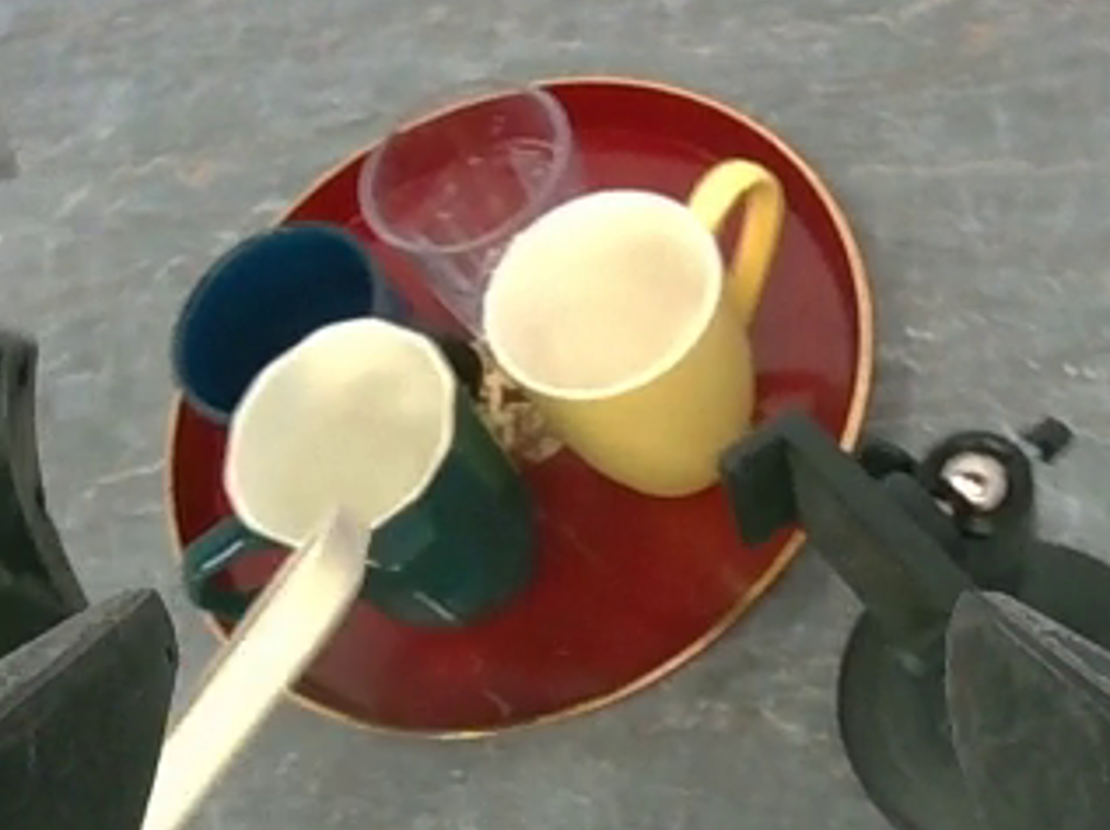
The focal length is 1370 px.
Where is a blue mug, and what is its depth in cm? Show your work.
Position in the image: (271, 309)
Endpoints: (172, 369), (367, 251)
Span in pixels = √((367 - 172)² + (369 - 251)²) = 228 px
Physical span ≈ 8.7 cm
Depth = focal length · physical span / span in pixels = 1370 · 8.7 / 228 = 52.3 cm
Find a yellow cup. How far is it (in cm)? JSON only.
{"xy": [618, 327], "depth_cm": 44.7}
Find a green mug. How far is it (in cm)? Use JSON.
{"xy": [379, 485], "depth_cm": 43.3}
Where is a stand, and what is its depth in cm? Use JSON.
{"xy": [905, 730], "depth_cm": 44.7}
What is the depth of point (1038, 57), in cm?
57.3
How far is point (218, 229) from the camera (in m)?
0.683
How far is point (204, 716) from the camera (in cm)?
26.1
